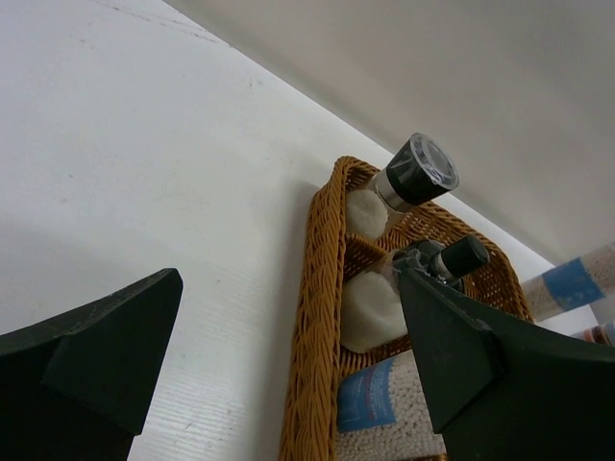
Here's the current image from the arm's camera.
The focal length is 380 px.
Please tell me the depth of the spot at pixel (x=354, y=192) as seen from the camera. 39.1 centimeters
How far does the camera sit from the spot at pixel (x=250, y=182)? 39.5 centimeters
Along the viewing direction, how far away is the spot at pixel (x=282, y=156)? 45.4 centimeters
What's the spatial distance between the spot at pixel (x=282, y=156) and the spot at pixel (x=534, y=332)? 39.8 centimeters
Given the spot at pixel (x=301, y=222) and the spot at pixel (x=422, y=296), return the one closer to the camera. the spot at pixel (x=422, y=296)
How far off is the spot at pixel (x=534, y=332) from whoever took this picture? 8.0 centimeters
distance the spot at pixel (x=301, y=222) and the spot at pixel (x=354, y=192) 6.5 centimeters
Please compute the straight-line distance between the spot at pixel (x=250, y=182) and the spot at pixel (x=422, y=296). 29.7 centimeters
